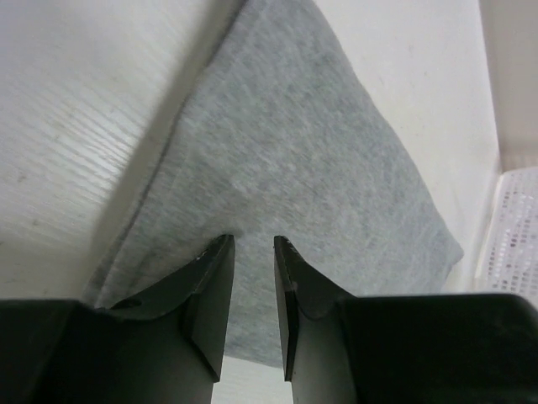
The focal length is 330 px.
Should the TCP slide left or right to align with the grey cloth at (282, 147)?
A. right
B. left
A.
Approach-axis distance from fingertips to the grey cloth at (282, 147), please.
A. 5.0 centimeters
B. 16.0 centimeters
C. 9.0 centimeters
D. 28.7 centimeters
A.
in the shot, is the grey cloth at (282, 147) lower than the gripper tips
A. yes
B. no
B.
